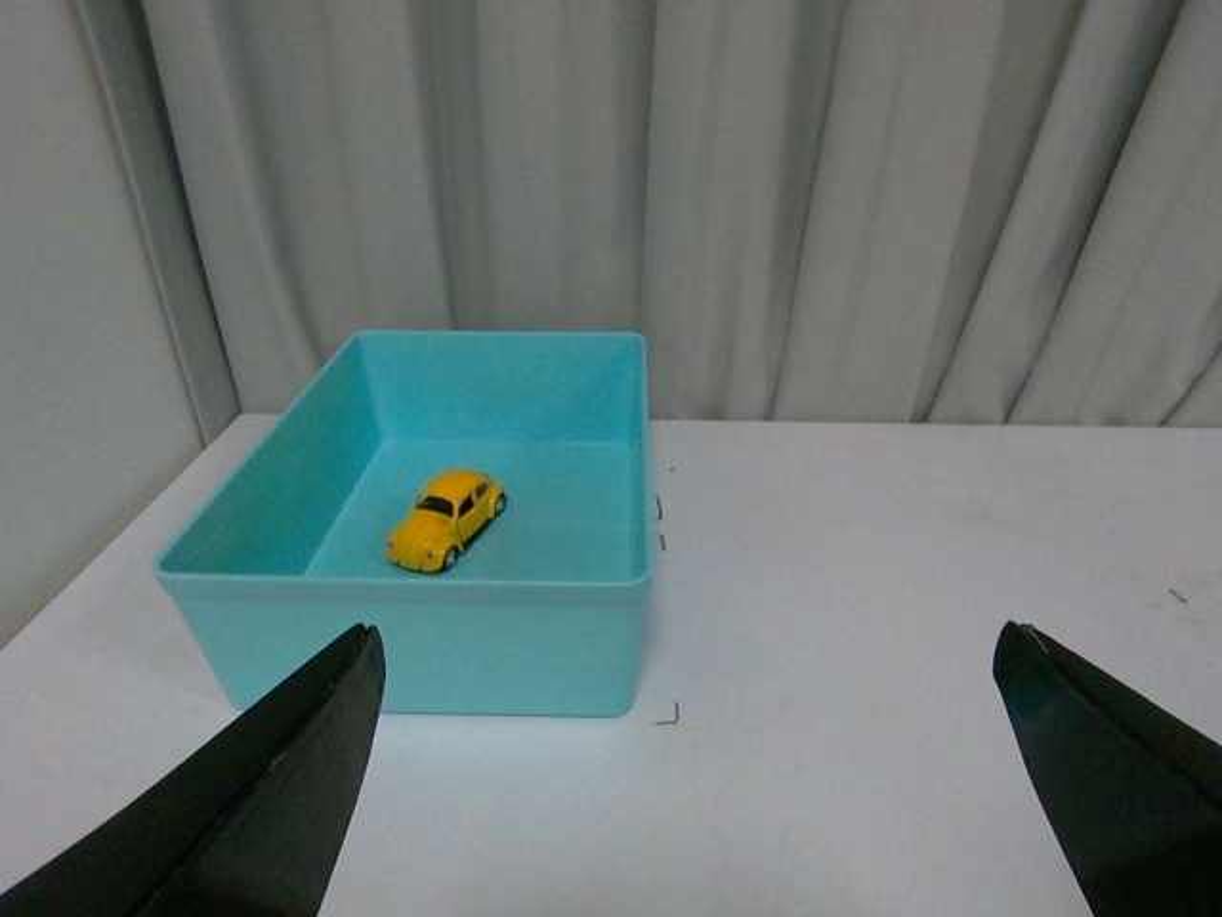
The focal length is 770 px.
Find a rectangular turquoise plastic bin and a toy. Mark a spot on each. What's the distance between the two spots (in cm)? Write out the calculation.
Rectangular turquoise plastic bin: pixel (579, 558), depth ≈ 52.4 cm
Toy: pixel (461, 501), depth ≈ 51.4 cm
Offset across the image ≈ 8.9 cm
Depth offset = 52.4 - 51.4 = 1.0 cm
Distance = √(offset across the image² + depth offset²) = √(8.9² + 1.0²) = 9.0 cm
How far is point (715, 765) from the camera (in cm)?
38.7
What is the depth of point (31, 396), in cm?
47.6
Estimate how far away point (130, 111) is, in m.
0.54
